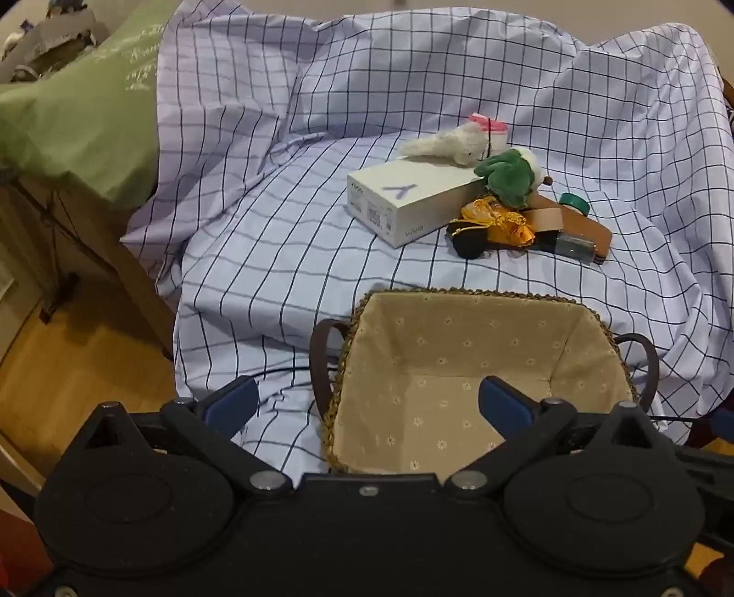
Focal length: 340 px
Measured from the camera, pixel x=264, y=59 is 0.464 meters away.
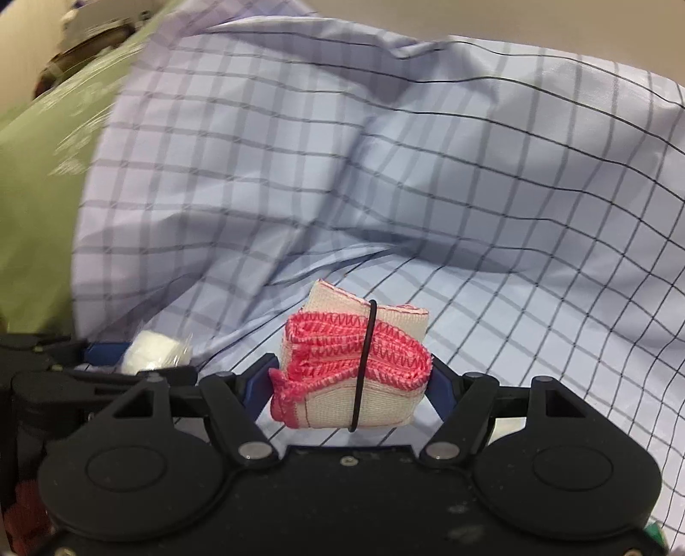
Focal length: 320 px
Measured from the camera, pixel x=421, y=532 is 0.037 meters away.
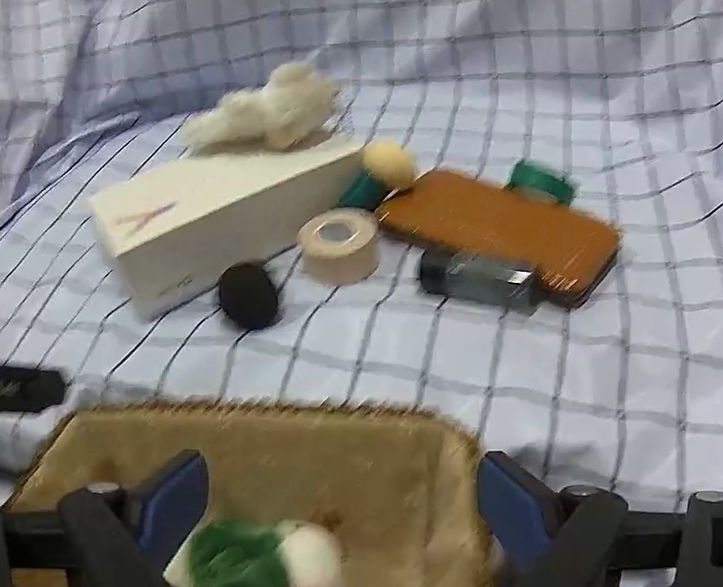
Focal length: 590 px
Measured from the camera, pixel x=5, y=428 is 0.321 meters away.
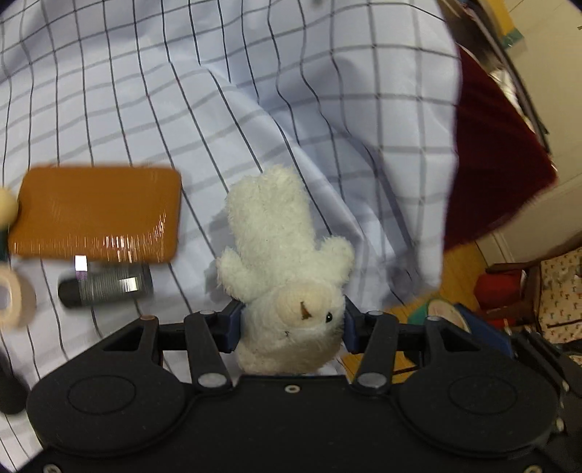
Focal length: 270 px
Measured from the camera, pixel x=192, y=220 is 0.190 meters away.
